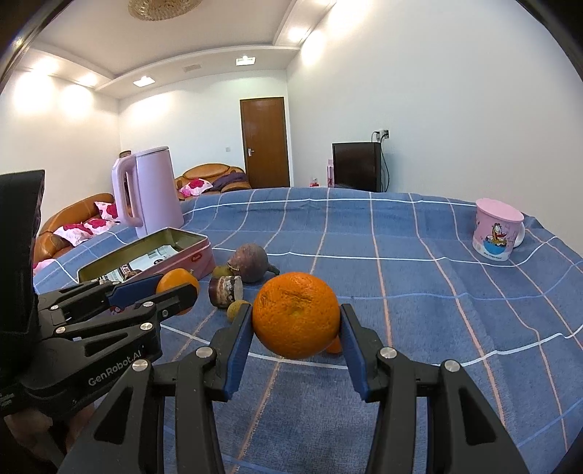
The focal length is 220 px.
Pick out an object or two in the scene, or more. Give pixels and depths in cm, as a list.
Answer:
- door (265, 142): 399.3 cm

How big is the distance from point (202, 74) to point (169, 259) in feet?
15.51

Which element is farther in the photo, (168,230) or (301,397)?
(168,230)

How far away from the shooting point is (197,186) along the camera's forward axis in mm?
3235

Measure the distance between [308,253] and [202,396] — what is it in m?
0.29

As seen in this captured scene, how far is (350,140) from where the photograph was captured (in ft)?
6.61

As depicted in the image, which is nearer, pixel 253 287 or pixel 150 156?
pixel 253 287

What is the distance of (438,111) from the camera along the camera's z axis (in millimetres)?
919

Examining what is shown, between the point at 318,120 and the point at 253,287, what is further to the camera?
the point at 318,120

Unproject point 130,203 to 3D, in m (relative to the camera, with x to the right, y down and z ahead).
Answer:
(-0.383, -0.111, 0.417)

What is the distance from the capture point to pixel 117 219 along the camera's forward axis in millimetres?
2262

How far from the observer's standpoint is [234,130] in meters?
3.75

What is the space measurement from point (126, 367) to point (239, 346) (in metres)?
0.06

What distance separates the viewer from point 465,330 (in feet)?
0.51

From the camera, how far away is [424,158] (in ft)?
3.83

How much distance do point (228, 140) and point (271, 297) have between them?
4427 mm

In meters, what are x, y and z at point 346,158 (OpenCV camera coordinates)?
(0.476, -0.826, 1.855)

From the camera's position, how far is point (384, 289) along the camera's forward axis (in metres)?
0.24
